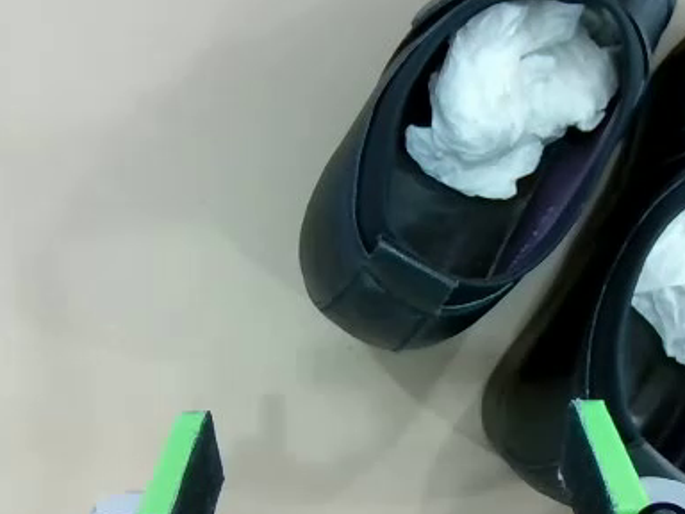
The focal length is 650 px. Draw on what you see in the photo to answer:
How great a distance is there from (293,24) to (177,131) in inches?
2.70

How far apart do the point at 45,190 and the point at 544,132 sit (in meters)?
0.20

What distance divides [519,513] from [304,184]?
0.544 feet

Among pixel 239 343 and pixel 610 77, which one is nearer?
pixel 610 77

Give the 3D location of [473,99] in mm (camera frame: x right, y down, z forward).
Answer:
(44, -54, 213)

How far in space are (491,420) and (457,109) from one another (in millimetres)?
122

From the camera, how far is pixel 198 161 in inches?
10.21

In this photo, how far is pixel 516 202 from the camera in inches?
9.22

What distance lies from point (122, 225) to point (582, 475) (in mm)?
201

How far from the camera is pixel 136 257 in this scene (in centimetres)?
25.3

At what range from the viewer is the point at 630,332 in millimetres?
232

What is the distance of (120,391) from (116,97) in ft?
0.40

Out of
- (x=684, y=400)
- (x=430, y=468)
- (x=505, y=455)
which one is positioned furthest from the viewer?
(x=430, y=468)

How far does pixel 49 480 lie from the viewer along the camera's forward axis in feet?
0.78

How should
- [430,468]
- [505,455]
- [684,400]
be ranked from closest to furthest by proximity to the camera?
[684,400], [505,455], [430,468]

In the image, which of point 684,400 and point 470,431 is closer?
point 684,400

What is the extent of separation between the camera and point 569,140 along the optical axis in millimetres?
218

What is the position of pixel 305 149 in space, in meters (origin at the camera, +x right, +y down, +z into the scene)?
(-0.015, -0.044, 0.264)

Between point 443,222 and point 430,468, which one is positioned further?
point 430,468

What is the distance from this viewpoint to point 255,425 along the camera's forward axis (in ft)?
0.82

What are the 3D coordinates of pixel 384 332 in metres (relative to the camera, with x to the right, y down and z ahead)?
(0.013, 0.024, 0.203)

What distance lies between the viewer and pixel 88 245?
25.1cm

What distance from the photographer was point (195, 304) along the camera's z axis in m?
0.25
